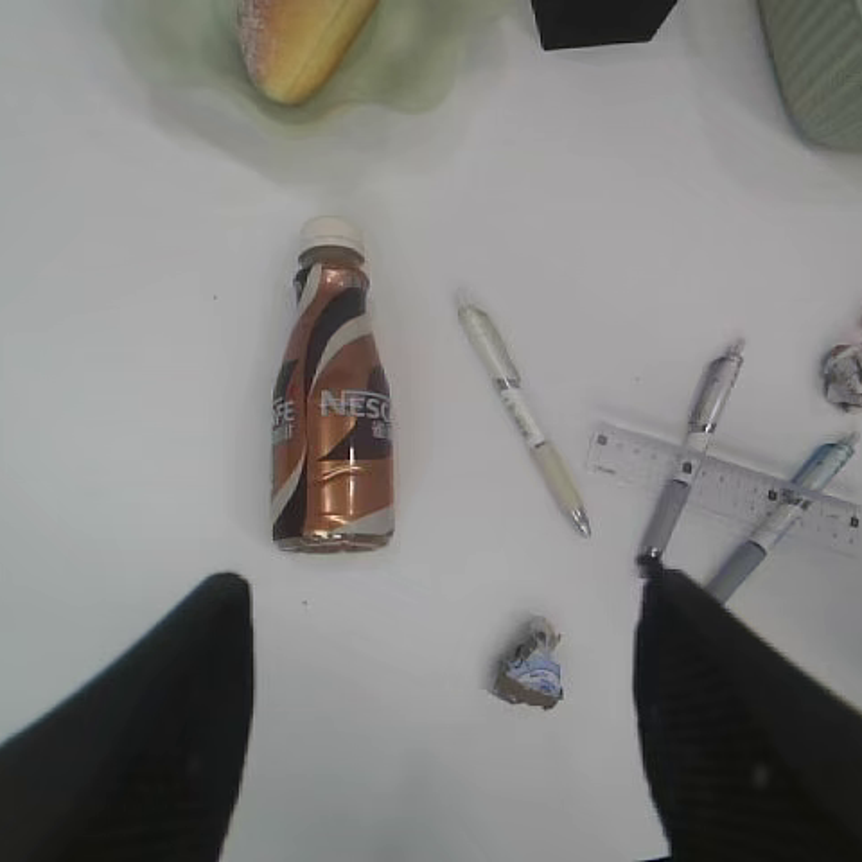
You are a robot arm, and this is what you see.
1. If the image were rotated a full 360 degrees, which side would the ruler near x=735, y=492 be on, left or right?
Right
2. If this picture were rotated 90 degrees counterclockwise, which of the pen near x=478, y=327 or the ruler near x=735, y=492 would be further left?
The pen
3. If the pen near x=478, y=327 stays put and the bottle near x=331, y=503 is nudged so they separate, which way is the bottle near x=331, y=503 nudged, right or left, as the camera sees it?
Left
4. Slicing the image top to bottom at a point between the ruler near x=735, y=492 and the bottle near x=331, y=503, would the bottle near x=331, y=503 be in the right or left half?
Left
